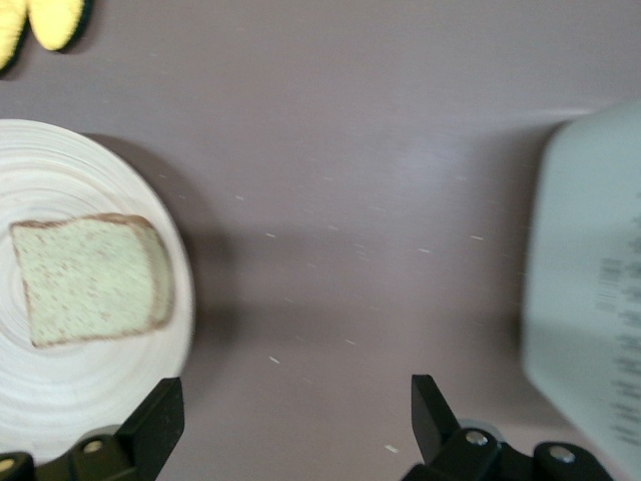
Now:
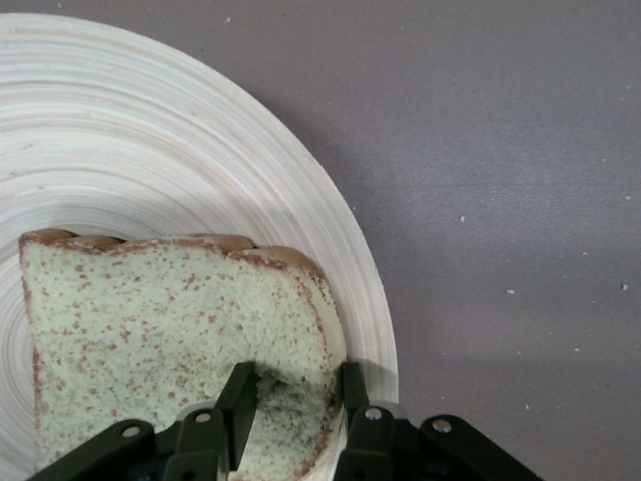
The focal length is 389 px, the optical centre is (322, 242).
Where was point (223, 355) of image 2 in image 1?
[108, 270]
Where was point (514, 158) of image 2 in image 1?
[259, 160]
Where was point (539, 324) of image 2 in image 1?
[286, 248]
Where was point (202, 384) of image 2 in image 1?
[102, 286]
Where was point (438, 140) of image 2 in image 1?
[218, 154]
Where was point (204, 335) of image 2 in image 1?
[99, 261]
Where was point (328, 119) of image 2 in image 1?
[161, 149]
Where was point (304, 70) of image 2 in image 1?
[146, 125]
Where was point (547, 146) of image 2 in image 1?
[276, 151]
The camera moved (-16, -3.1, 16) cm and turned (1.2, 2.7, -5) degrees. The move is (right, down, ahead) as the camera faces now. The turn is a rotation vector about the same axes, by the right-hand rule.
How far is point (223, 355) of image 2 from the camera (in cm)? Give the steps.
In image 1: (108, 270)
Lens distortion: small
With the camera's turn undone = (108, 270) rotated by (-1.2, -2.7, 5) degrees = (81, 259)
Parallax in x = 81 − 223 = -142 px
Pixels from centre = 81 − 322 = -241 px
Depth = (focal length × move right − pixels from centre × move ahead) ÷ parallax = (389 × (-16) − (-241) × 16) ÷ (-142) = (-6224 − (-3856)) ÷ (-142) = -2368 ÷ (-142) = 16.7 cm
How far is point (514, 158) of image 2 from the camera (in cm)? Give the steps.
In image 1: (259, 160)
Lens distortion: small
With the camera's turn undone = (259, 160) rotated by (-1.2, -2.7, 5) degrees = (247, 162)
Parallax in x = 247 − 514 = -267 px
Pixels from centre = 247 − 322 = -75 px
Depth = (focal length × move right − pixels from centre × move ahead) ÷ parallax = (389 × (-16) − (-75) × 16) ÷ (-267) = (-6224 − (-1200)) ÷ (-267) = -5024 ÷ (-267) = 18.8 cm
